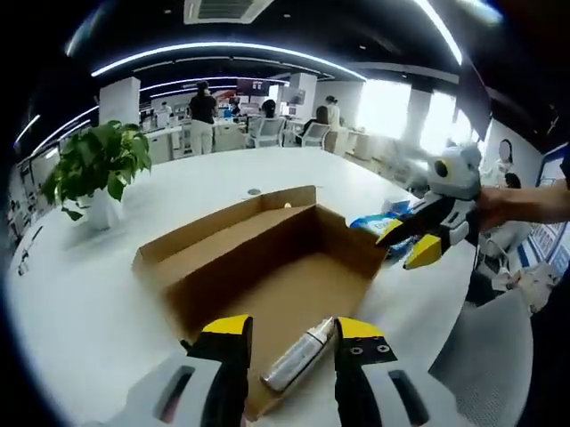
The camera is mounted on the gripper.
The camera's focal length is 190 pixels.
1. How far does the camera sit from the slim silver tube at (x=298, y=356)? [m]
about 0.177 meters
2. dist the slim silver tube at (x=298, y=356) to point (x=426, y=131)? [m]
about 4.669 meters
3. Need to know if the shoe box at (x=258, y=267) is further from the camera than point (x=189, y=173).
no
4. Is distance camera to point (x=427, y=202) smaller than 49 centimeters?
yes
